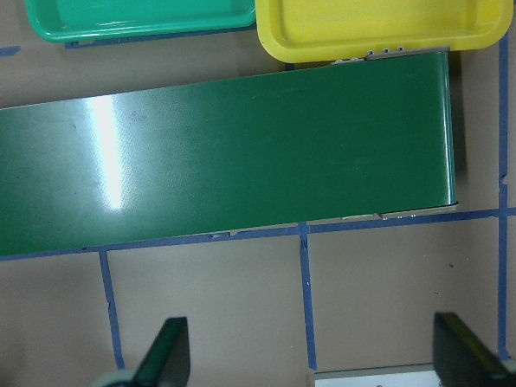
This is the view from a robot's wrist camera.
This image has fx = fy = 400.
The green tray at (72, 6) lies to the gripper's left.
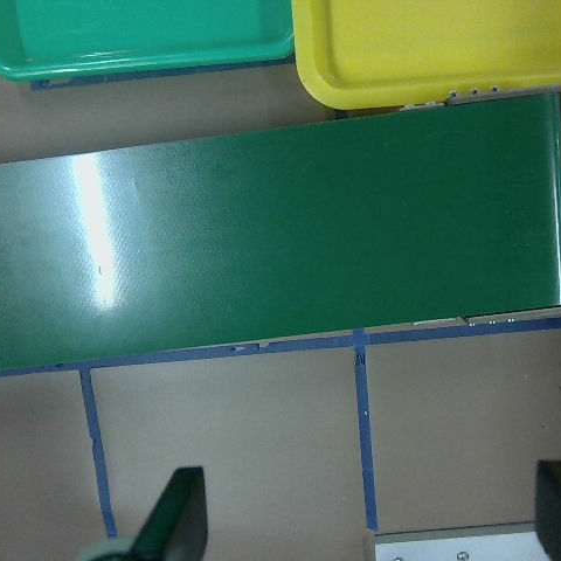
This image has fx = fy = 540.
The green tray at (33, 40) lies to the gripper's left.
